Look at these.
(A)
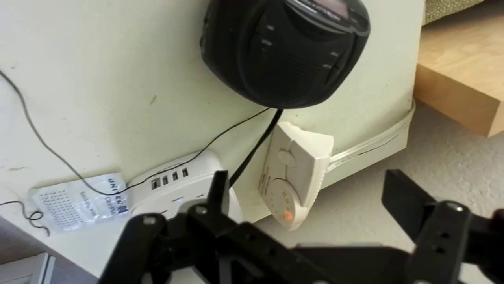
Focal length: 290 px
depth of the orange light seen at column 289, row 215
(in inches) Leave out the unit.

12.3

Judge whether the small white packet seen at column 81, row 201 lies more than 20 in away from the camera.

No

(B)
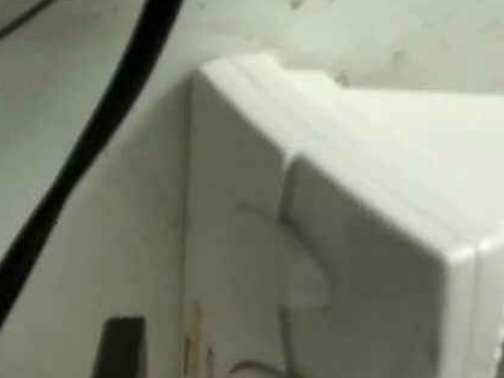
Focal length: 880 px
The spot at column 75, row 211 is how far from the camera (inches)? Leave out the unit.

7.2

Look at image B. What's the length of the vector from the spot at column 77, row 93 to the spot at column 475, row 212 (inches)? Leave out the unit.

3.0

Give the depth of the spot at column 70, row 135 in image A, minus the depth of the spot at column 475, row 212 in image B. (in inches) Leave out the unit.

4.5

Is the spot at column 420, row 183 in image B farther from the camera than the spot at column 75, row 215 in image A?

No

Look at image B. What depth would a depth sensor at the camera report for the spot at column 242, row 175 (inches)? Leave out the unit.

6.5

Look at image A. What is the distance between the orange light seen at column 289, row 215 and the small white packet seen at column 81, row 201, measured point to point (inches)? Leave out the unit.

8.4

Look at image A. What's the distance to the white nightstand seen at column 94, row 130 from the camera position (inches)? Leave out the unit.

10.0

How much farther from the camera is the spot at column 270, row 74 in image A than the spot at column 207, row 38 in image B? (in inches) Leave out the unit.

2.3

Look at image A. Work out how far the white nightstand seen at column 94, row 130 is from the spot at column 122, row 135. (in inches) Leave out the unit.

0.9

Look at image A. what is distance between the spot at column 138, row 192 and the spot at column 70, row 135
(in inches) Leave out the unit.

3.0

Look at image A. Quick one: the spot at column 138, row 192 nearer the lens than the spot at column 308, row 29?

No

